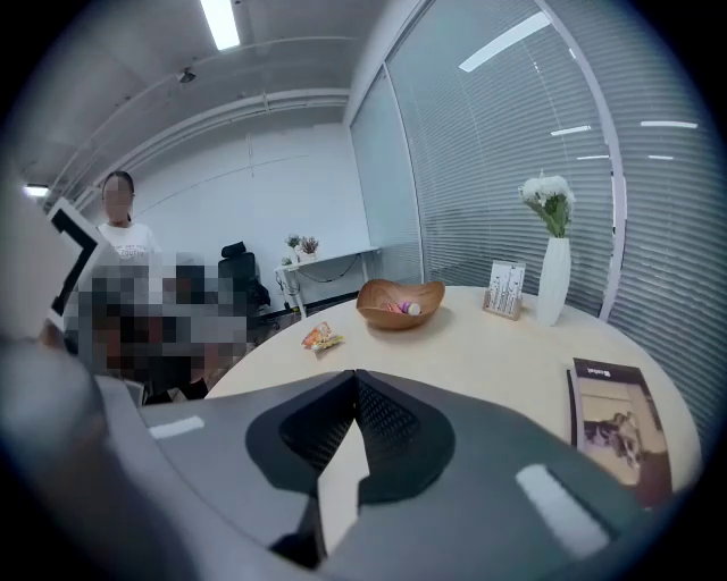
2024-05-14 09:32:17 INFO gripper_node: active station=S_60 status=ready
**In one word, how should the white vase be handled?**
Gently

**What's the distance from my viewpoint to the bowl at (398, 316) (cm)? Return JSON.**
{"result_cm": 34.3}

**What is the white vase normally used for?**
It is normally used for holding flowers.

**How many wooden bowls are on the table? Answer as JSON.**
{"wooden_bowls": 1}

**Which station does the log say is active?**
The active station in the log is S_60.

